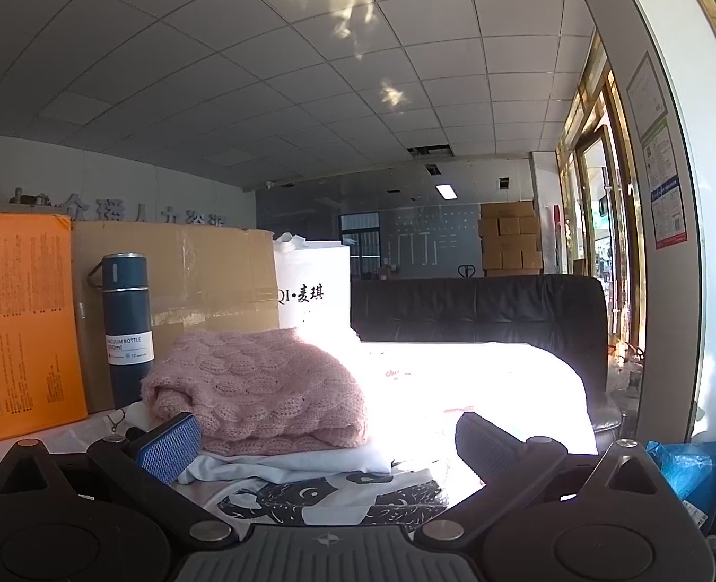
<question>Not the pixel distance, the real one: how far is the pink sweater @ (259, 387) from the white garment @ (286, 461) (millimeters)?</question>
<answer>~68 mm</answer>
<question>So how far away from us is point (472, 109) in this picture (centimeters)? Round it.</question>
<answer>~361 cm</answer>
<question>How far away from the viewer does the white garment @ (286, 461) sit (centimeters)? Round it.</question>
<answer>~29 cm</answer>
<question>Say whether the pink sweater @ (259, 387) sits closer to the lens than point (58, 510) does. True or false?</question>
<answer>false</answer>
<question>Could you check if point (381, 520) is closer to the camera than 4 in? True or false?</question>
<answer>false</answer>
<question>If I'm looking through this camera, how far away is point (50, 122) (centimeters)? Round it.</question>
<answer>~264 cm</answer>
